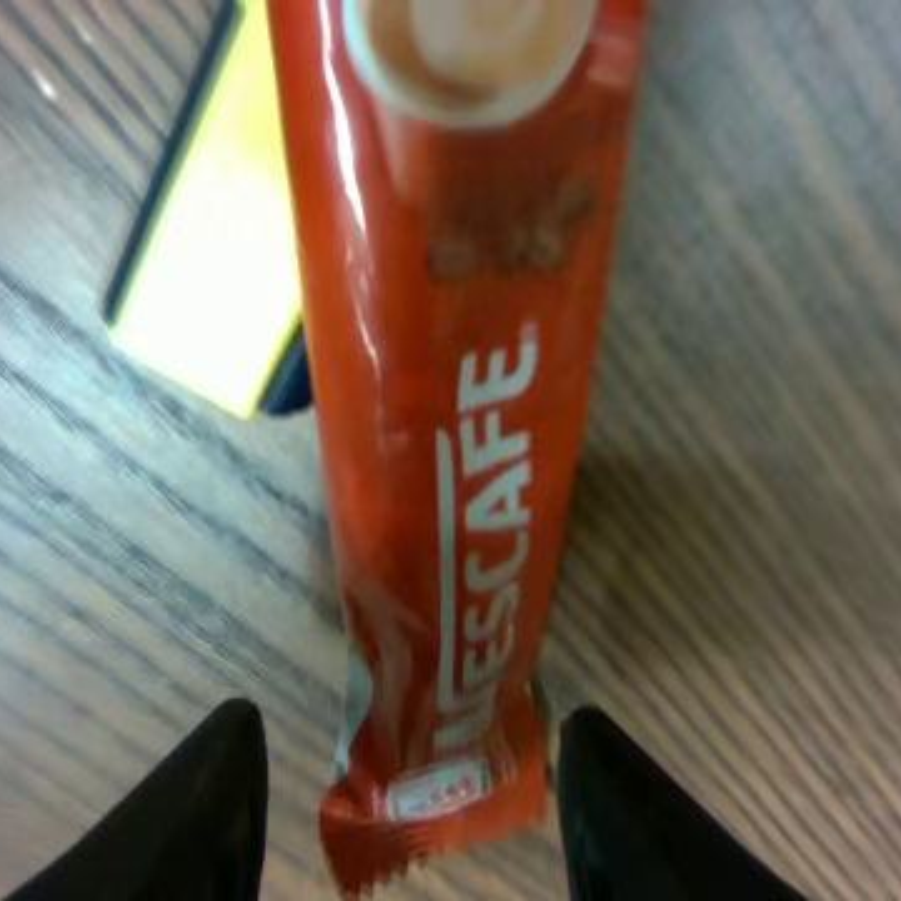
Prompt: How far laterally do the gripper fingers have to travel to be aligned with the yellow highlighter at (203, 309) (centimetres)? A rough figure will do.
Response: Left 2 centimetres

